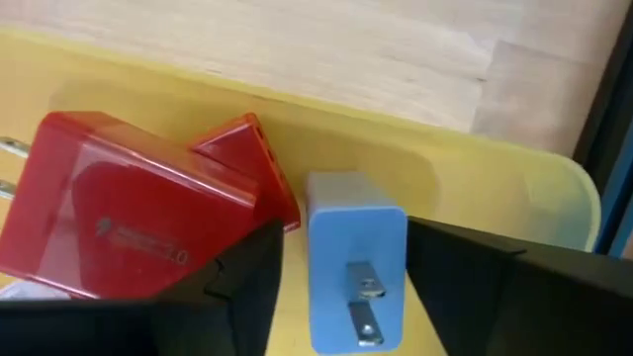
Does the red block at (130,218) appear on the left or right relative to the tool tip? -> left
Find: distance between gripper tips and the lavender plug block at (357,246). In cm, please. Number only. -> 2.3
